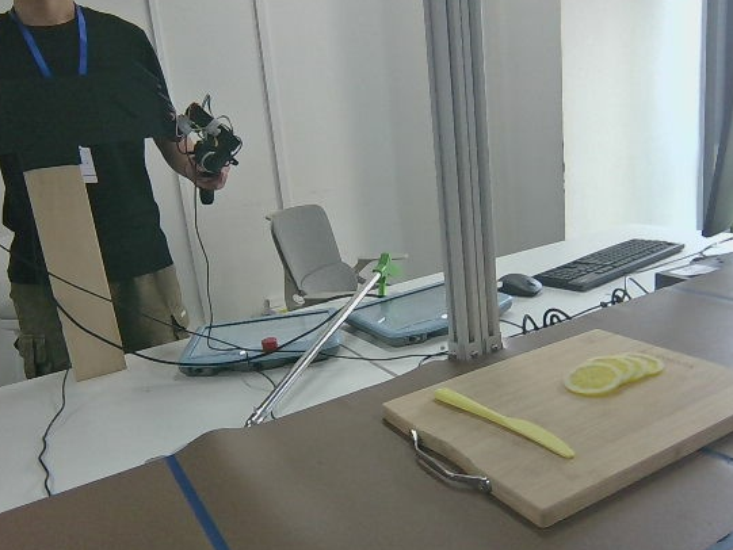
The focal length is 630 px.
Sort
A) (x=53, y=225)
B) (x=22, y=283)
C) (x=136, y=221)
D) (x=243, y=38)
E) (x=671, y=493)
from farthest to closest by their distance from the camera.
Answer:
(x=243, y=38), (x=136, y=221), (x=22, y=283), (x=53, y=225), (x=671, y=493)

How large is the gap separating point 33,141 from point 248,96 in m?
1.582

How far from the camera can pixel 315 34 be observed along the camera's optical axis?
104.78 inches

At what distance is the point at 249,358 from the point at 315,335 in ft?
0.428

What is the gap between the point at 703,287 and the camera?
99.1cm

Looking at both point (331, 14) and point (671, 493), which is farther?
point (331, 14)

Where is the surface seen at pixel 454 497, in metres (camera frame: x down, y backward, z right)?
(0.188, -0.529, 0.074)

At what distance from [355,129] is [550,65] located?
848mm

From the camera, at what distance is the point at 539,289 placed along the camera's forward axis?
137.4 cm

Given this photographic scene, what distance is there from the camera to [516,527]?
1.584ft

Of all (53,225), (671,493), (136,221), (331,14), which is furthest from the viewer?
(331,14)

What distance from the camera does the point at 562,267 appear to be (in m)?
1.507

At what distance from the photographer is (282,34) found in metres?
2.592

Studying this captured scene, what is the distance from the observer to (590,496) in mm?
497

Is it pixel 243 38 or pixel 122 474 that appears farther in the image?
pixel 243 38

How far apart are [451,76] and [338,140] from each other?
2120 millimetres

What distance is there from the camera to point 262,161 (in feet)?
8.639

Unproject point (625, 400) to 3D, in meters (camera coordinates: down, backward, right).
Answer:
(0.124, -0.625, 0.255)

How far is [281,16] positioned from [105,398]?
1.972m

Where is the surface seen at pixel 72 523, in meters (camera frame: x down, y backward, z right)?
(0.220, -0.546, -0.260)

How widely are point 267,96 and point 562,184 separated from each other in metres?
1.258

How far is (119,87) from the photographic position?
111.0cm

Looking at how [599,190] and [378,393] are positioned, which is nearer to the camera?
[378,393]
